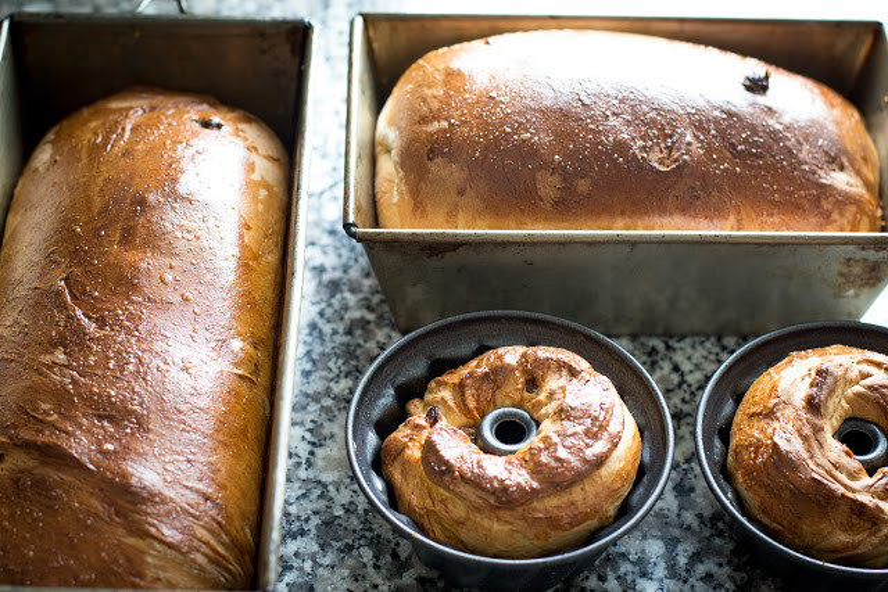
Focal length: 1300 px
<question>Quick check: how far is the golden brown bread loaf at pixel (618, 139) from the spot at pixel (86, 194)?</question>
<answer>23.6cm.</answer>
<question>For this image, is the golden brown bread loaf at pixel (618, 139) less than 80cm away from the camera? Answer yes or no.</question>
<answer>Yes.</answer>
<question>Between the spot at pixel (436, 104) and the spot at pixel (219, 415), how far is it?</question>
<answer>18.0cm.</answer>
<question>Range to the spot at pixel (747, 269)?</question>
<answer>57.1cm.</answer>
